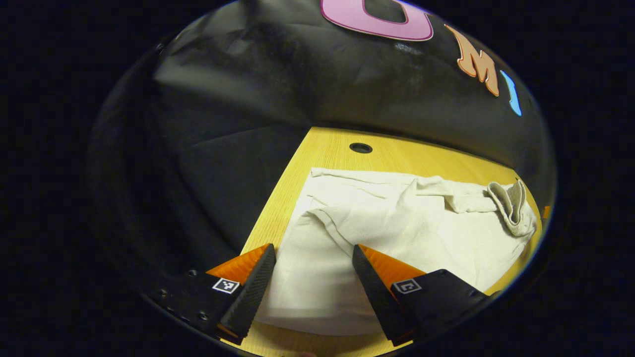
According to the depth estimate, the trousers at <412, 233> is 15.0 centimetres from the camera.
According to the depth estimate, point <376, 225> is 16.3 centimetres from the camera.
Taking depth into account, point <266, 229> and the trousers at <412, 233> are 16.6 centimetres apart.
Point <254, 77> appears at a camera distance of 29.5 centimetres.
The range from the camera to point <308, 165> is 29.2 centimetres.
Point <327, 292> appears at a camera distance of 10.2 centimetres.
